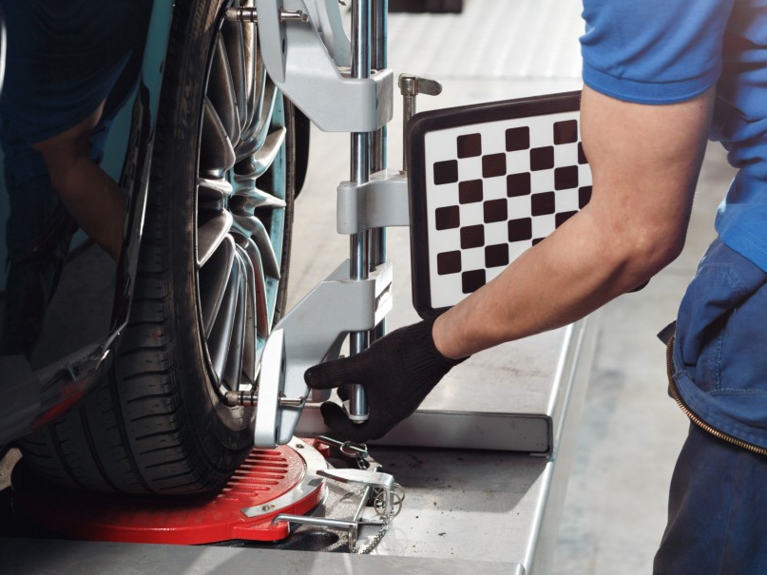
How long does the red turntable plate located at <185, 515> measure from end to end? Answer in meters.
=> 0.345 m
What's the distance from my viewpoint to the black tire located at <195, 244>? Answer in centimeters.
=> 224.4 cm
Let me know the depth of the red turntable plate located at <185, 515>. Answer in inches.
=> 93.2 in
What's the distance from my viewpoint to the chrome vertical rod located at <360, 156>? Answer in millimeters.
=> 2307 mm
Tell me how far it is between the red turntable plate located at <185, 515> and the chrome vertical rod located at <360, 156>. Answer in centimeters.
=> 45.2 cm
